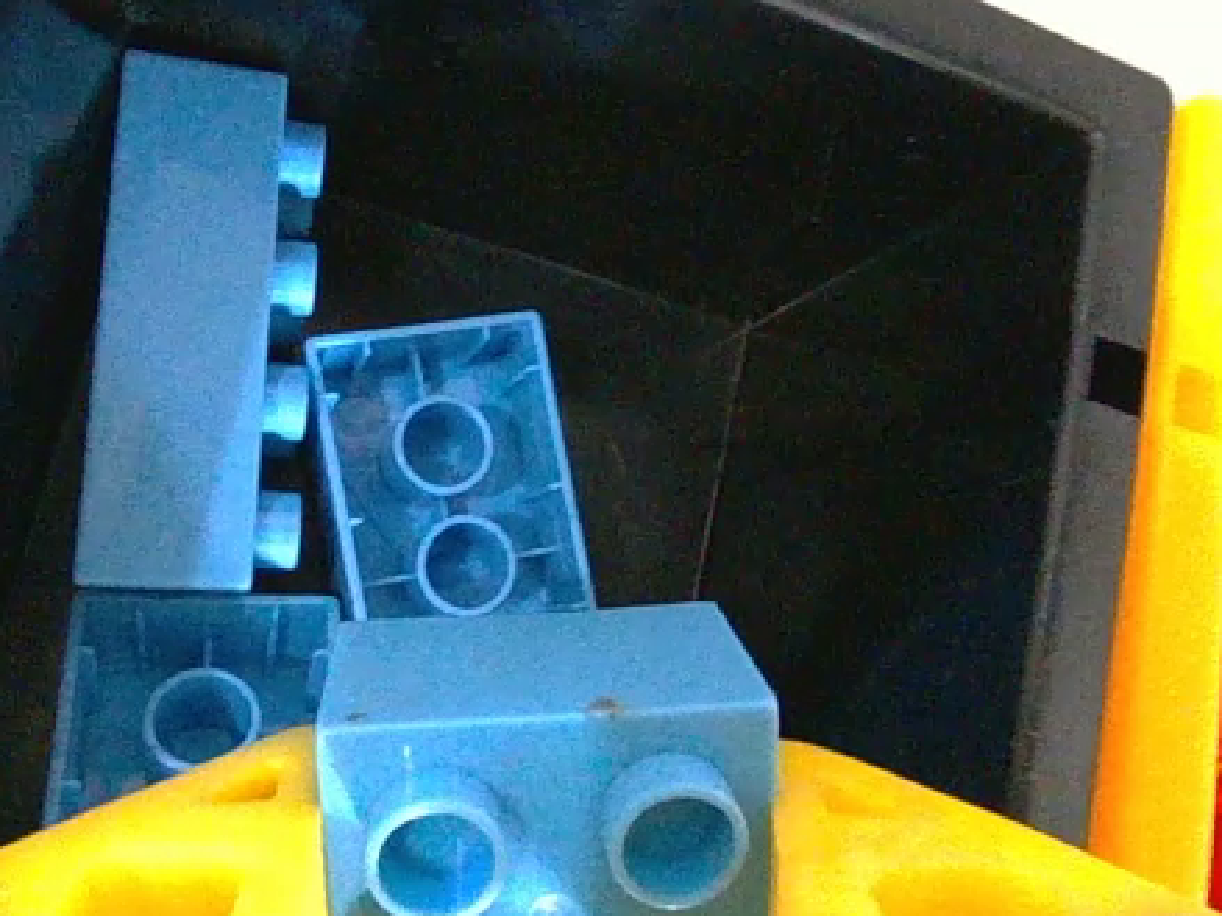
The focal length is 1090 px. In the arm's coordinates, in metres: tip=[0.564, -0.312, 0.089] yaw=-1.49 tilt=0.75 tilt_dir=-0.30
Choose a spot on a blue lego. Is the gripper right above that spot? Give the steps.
Blue lego: at (541, 872)
Spot straight below the gripper: (552, 802)
Gap right in the image ≈ -0.005 m
Gap up in the image ≈ -0.003 m
Image right, in the arm's axes = (cos(yaw), sin(yaw)) = (cos(-1.49), sin(-1.49)) = (0.081, -0.997)
Image up, in the arm's axes = (-sin(yaw), cos(yaw)) = (0.997, 0.081)
Move = gap right × image right + gap up × image up = -0.005 × (0.081, -0.997) + (-0.003) × (0.997, 0.081) = (-0.003, 0.005) m
Goal = tip + move = (0.564, -0.312) + (-0.003, 0.005) = (0.561, -0.307) m
Distance to move = √((-0.003)² + 0.005²) = 0.006 m
Lined up (within 0.02 m)? 0.006 < 0.02, so yes
